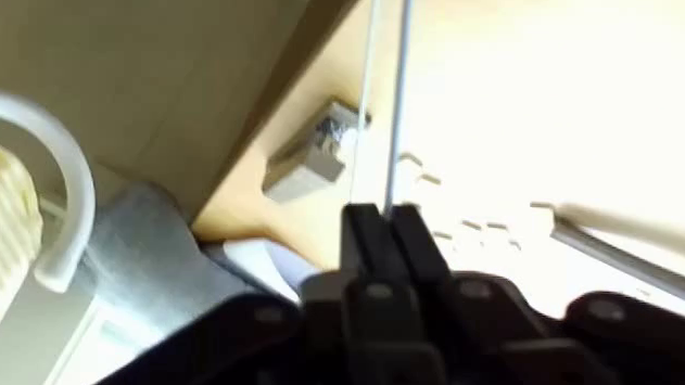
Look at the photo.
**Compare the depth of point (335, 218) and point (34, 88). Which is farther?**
Point (34, 88).

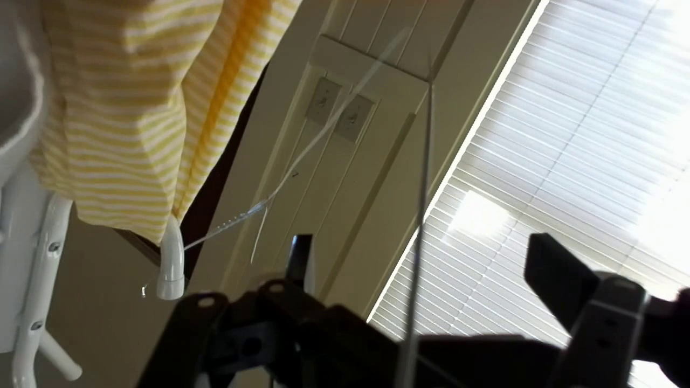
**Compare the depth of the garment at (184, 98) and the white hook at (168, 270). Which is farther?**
The white hook.

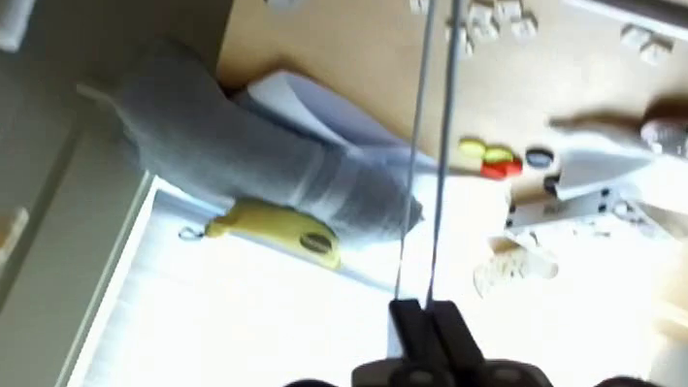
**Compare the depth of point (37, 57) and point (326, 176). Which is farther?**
Point (37, 57).

